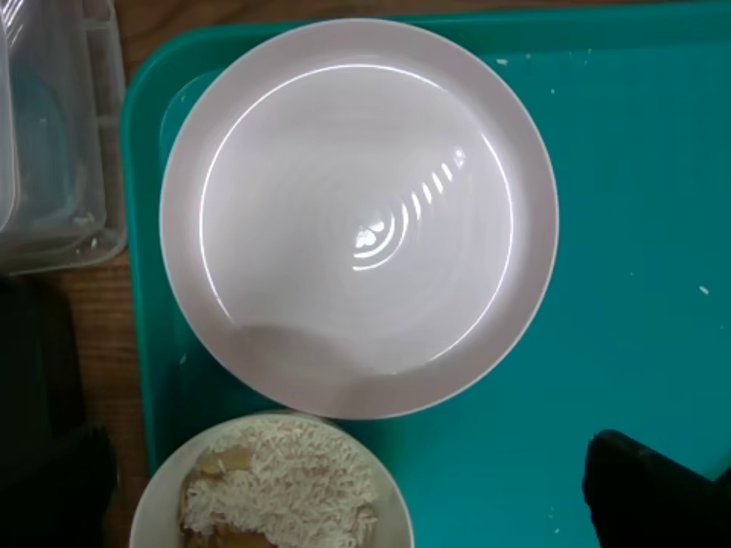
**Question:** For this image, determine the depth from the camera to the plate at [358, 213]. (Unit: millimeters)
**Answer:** About 248 mm

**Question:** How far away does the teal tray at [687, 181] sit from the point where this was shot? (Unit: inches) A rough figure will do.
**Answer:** About 10 in

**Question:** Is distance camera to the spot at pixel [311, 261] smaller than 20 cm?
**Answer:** No

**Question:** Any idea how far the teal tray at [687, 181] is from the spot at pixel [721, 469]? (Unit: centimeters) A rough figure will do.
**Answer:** About 16 cm

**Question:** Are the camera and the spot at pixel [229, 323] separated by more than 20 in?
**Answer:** No

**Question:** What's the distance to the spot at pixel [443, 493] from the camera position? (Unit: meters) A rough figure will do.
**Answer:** About 0.26 m

